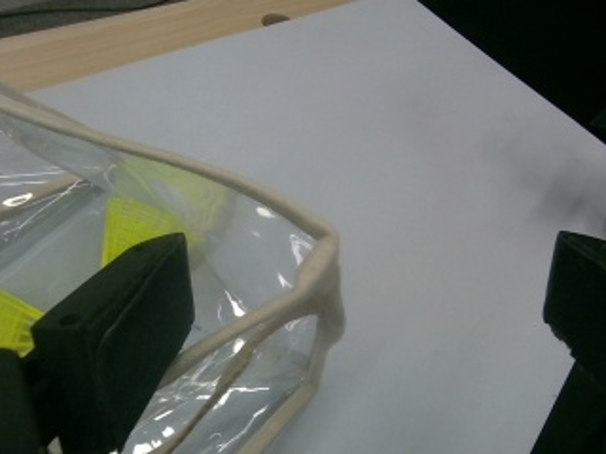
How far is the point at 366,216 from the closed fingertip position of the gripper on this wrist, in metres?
0.282

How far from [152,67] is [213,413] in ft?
1.093

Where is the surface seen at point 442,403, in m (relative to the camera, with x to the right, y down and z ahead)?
(0.108, 0.137, 0.310)

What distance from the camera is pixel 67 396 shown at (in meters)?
0.061

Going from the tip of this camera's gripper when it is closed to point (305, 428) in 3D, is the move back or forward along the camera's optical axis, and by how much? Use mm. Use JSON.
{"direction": "forward", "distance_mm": 166}

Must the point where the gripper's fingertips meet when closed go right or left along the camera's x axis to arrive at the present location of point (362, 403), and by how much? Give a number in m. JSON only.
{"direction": "right", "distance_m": 0.027}

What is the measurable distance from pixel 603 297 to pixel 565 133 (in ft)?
1.944

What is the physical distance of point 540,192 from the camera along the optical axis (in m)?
0.474

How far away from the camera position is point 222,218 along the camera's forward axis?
347 millimetres

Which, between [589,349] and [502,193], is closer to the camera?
[589,349]

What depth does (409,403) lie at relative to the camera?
0.998ft

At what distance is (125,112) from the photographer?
38.3cm

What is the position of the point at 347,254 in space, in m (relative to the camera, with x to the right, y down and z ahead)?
(0.040, 0.024, 0.363)

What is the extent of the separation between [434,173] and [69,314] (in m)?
0.430

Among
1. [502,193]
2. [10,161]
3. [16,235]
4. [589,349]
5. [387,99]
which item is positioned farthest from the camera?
[387,99]

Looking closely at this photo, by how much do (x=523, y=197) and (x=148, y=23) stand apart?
0.478 m

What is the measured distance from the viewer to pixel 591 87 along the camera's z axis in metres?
0.628

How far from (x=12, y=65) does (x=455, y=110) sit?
1.570 feet

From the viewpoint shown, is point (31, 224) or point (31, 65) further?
point (31, 65)

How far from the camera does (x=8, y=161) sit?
325 millimetres

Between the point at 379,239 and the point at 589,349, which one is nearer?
the point at 589,349

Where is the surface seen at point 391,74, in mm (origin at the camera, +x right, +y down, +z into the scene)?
(114, -197, 523)

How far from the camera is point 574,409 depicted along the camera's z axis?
0.332m

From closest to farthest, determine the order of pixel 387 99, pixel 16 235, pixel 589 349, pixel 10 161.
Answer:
pixel 589 349
pixel 16 235
pixel 10 161
pixel 387 99

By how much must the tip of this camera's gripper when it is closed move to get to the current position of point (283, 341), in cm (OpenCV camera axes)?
(-3.1, 7.7, 19.3)

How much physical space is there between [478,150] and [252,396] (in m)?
0.384

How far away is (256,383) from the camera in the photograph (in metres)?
0.286
